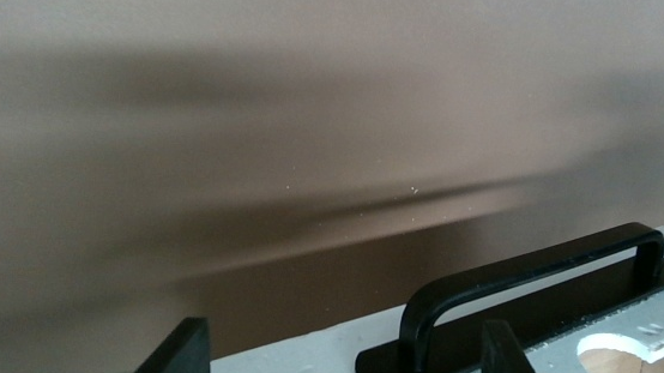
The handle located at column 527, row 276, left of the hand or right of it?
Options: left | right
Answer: right
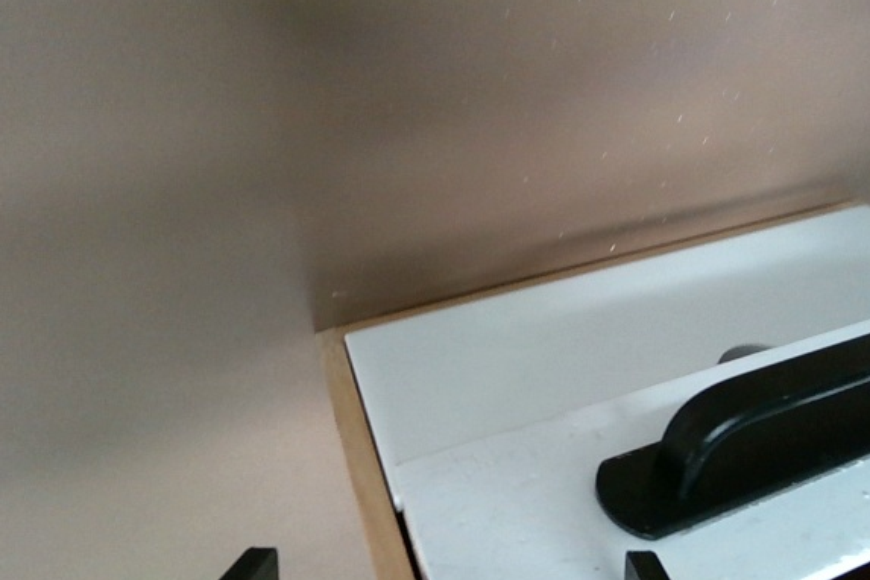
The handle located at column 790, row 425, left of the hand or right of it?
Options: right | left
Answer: right
